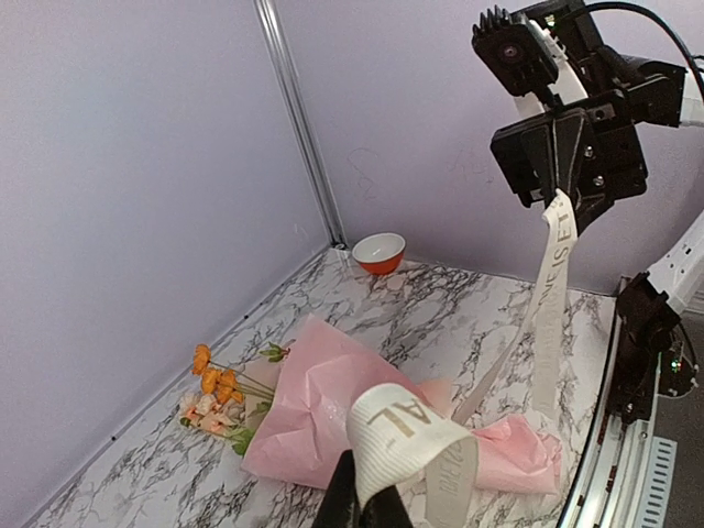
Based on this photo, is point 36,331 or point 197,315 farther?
point 197,315

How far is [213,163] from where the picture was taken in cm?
71.9

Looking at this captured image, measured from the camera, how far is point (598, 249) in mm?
607

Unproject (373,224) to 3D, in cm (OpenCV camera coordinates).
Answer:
(3.7, -11.9, 94.2)

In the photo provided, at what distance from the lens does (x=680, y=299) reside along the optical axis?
13.08 inches

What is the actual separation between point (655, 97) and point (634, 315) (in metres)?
0.29

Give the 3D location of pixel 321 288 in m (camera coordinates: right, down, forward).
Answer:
(-0.084, 0.039, 0.836)

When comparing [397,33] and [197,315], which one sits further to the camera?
[197,315]

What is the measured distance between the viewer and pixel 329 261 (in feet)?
3.04

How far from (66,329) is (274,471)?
0.46 m

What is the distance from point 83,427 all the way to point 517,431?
0.76m

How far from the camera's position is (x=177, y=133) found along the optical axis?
64.1 cm

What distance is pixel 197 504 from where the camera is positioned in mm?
445

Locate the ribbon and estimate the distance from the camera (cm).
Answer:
[550, 286], 18.5 cm

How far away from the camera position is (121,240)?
0.59 meters

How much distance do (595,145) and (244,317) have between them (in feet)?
2.54

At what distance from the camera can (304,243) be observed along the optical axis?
3.147 feet

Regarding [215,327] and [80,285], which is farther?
[215,327]
